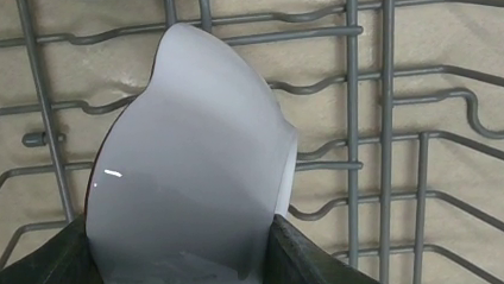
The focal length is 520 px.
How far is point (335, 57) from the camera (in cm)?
21.0
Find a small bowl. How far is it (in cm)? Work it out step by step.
Location: (195, 161)
Edges: (94, 168), (268, 225)
Span in pixels = sqrt((268 - 94)**2 + (225 - 168)**2) = 183 px
Real span ~ 4.5 cm
Depth = focal length * real span / span in pixels = 520 * 4.5 / 183 = 12.8 cm
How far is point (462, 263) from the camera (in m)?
0.233
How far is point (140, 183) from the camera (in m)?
0.119
